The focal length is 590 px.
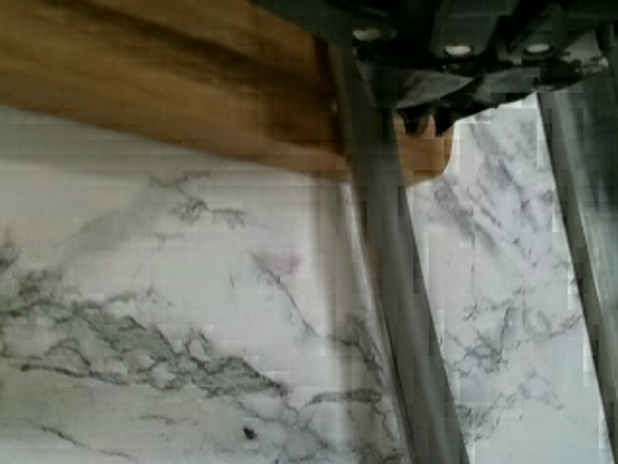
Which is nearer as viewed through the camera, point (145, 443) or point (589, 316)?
point (145, 443)

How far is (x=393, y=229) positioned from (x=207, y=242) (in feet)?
0.184

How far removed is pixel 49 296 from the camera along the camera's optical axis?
0.150m

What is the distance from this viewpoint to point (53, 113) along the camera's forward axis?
0.511 ft

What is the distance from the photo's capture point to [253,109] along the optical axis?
0.574 feet

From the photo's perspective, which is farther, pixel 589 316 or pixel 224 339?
pixel 589 316

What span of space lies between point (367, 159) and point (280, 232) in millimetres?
38

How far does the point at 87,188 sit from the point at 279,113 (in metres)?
0.059

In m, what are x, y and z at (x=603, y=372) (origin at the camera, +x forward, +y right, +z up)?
(0.302, 0.150, -0.071)

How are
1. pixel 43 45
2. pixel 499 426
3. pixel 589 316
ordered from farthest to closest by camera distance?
pixel 589 316, pixel 499 426, pixel 43 45

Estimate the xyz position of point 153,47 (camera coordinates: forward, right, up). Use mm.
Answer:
(159, -41, 49)

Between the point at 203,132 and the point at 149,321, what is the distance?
55 millimetres

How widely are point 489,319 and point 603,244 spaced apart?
0.300ft

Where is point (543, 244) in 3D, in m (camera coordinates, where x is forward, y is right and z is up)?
(0.295, 0.117, -0.006)

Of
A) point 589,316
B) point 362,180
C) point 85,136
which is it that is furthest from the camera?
point 589,316

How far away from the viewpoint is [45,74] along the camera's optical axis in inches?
5.57

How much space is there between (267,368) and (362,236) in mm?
50

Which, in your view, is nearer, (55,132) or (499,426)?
(55,132)

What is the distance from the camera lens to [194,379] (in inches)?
6.65

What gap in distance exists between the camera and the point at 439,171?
0.221 meters

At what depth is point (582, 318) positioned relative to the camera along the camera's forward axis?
1.000ft

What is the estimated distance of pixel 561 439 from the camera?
27.3cm

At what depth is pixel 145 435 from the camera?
0.158 meters
